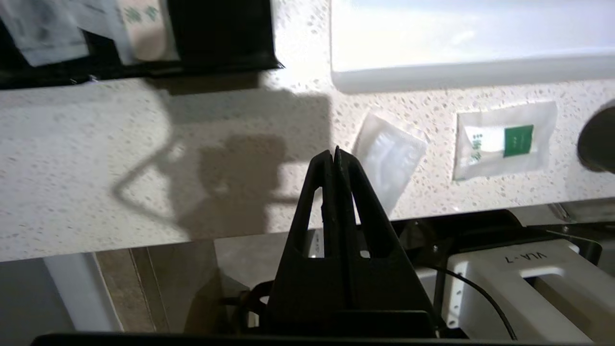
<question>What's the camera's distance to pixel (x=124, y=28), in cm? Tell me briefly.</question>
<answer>The camera sees pixel (x=124, y=28) at a depth of 20.9 cm.</answer>
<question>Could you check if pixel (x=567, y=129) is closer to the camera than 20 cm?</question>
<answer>no</answer>
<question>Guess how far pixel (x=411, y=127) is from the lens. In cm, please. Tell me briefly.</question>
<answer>Pixel (x=411, y=127) appears at a camera distance of 28.2 cm.</answer>
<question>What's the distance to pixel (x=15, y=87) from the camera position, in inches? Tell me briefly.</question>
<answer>Pixel (x=15, y=87) appears at a camera distance of 8.8 in.</answer>
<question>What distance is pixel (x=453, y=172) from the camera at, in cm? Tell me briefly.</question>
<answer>From the viewpoint of this photo, pixel (x=453, y=172) is 30.5 cm away.</answer>
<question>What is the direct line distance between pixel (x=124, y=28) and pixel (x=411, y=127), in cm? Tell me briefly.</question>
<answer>The straight-line distance between pixel (x=124, y=28) and pixel (x=411, y=127) is 23.5 cm.</answer>
